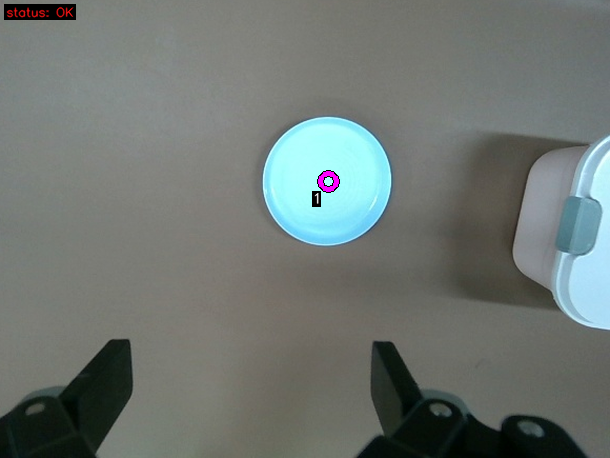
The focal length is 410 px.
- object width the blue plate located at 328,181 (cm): 18.7
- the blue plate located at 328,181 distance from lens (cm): 59.9
